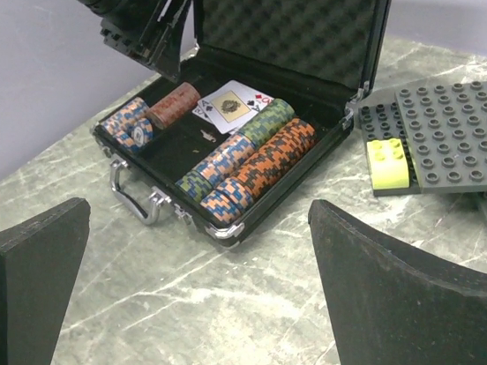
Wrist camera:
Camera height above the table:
0.324 m.
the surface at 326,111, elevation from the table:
0.033 m.
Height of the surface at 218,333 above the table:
0.000 m.
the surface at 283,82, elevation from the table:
0.039 m.
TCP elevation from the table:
0.213 m.
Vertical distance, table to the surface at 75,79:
0.052 m.
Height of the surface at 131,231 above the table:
0.000 m.
